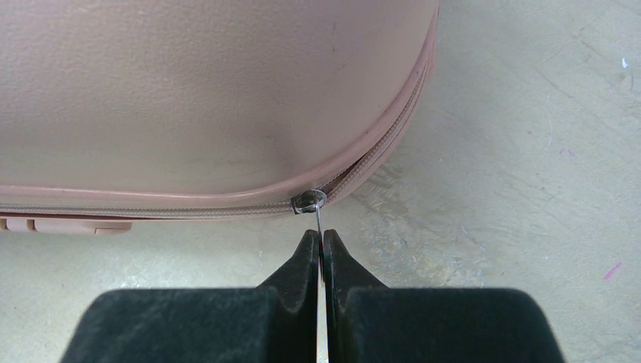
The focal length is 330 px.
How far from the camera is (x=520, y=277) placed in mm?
234

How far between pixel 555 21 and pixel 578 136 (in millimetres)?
98

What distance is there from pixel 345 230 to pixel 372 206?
27 mm

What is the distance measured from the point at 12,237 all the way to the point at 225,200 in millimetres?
249

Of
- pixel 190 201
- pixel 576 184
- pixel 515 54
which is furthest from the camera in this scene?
pixel 515 54

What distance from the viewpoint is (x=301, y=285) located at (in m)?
0.083

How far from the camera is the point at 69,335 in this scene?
249 millimetres

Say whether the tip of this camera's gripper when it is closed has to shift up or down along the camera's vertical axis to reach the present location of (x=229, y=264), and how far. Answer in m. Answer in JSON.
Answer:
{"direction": "down", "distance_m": 0.033}

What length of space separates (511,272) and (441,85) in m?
0.151

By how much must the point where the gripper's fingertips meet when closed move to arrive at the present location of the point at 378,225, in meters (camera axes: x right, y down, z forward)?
(0.041, 0.004, 0.099)

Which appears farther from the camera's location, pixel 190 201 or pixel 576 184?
pixel 576 184

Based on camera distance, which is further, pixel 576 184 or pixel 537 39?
pixel 537 39

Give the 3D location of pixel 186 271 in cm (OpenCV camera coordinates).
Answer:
(-10.8, 6.6, 25.1)

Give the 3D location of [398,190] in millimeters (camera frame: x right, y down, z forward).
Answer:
(55, 4, 250)

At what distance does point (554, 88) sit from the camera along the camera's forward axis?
0.255 meters

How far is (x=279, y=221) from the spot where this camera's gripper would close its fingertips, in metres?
0.111

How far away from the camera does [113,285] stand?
0.253m

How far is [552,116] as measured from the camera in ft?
0.826

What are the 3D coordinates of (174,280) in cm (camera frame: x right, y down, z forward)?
(-11.6, 7.2, 25.0)

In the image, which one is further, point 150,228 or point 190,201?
point 150,228

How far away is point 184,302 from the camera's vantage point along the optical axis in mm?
34

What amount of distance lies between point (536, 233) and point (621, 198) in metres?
0.068

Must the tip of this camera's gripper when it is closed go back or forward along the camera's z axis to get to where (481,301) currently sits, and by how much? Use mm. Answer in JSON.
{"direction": "back", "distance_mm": 115}

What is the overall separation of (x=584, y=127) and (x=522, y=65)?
0.219 feet

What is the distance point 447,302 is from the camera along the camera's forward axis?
3.4cm

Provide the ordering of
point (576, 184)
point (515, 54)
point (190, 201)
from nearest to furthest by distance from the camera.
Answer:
point (190, 201) → point (576, 184) → point (515, 54)

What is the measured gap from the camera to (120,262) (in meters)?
0.256
